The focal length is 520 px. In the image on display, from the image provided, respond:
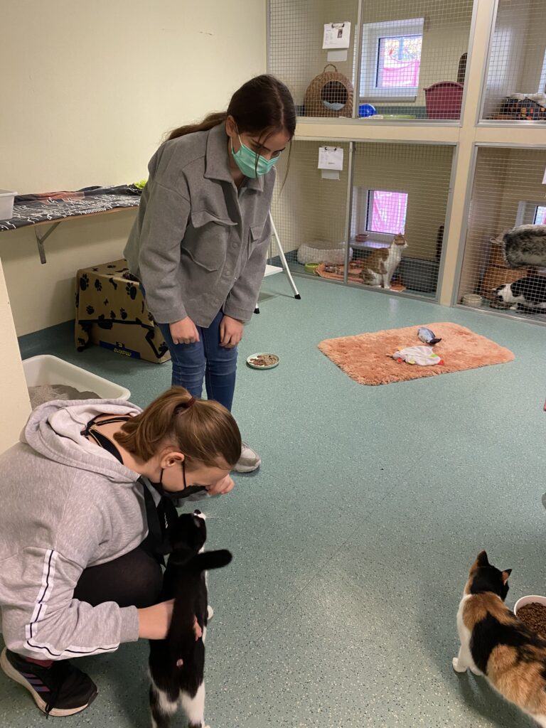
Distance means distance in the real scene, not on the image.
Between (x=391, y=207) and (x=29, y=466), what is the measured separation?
372 centimetres

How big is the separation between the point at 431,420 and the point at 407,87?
108 inches

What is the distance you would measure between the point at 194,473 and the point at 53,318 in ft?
7.07

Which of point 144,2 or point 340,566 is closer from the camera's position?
point 340,566

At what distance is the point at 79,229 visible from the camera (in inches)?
110

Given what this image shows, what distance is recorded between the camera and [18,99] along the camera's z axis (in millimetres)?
2357

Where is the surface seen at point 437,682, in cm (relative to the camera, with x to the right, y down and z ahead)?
(37, 72, 119)

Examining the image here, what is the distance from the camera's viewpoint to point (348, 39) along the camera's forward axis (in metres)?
3.26

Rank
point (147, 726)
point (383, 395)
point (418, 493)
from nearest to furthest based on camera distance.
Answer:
point (147, 726) < point (418, 493) < point (383, 395)

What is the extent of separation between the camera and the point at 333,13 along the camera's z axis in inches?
152

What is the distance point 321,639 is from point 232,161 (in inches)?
47.4

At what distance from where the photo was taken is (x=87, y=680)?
3.76 feet

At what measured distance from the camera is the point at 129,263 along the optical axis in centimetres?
151

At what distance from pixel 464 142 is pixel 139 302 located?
2057mm

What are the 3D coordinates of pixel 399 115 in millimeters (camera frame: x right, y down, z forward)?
(785, -1546, 3258)

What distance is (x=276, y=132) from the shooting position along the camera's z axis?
123 cm

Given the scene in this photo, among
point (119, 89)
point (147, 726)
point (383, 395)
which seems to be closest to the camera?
point (147, 726)

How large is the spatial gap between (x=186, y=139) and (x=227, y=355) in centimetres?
65

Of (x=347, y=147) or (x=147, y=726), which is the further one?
(x=347, y=147)

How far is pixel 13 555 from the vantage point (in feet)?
2.87

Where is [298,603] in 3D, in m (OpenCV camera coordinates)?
(0.07, 0.63, 1.37)

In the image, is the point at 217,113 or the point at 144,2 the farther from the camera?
the point at 144,2

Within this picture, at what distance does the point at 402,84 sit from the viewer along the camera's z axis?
3.78 meters
